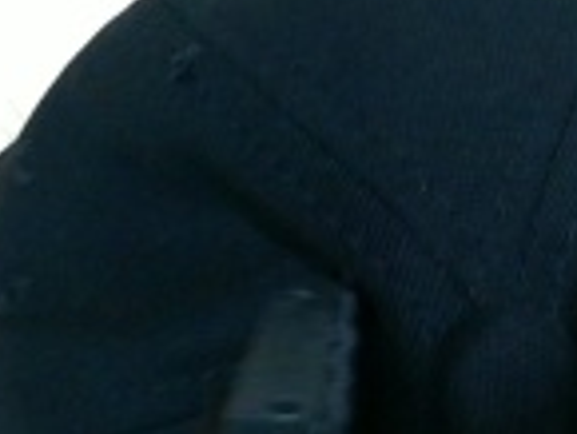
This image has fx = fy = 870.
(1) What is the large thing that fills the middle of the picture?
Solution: It is a piece of dark fabric with seams, probably a cap or some clothing.
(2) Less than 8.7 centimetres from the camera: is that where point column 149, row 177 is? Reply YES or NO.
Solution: NO.
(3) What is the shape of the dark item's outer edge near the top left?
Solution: It is curved and rounded.
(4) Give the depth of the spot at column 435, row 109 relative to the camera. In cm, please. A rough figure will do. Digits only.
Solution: 12
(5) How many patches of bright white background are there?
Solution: There is one patch of white background.
